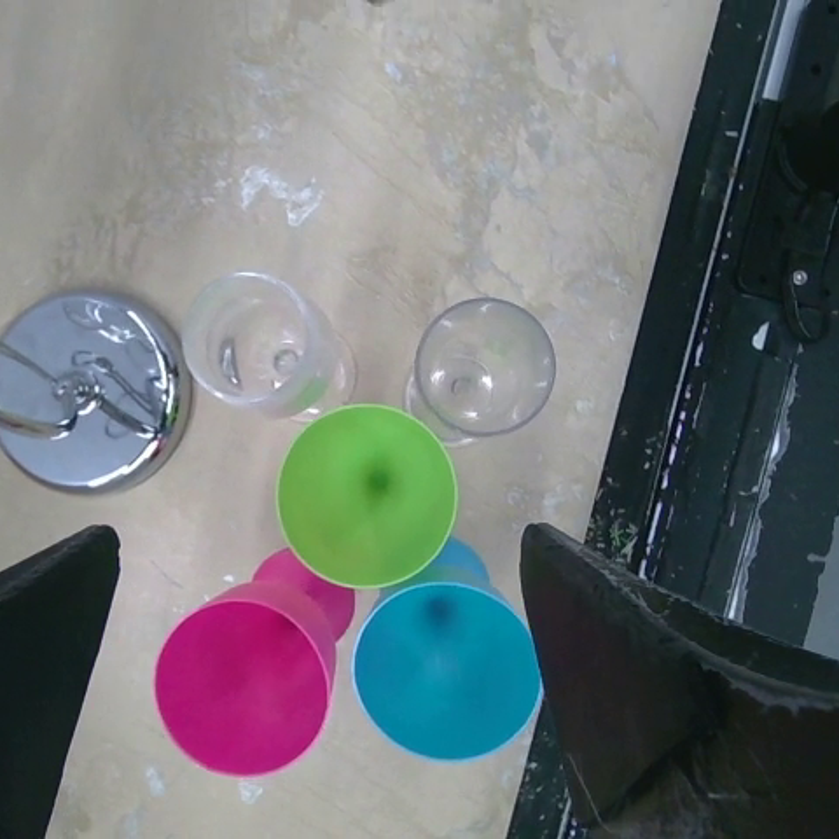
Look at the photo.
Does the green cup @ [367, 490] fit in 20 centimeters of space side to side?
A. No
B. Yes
B
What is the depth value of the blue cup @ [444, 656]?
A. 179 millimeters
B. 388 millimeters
B
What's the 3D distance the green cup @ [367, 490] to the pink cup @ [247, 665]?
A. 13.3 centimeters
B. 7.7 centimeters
A
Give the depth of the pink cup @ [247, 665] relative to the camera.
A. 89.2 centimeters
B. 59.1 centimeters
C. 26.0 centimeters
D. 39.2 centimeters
D
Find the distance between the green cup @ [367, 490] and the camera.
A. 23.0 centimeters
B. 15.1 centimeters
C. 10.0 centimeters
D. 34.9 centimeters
D
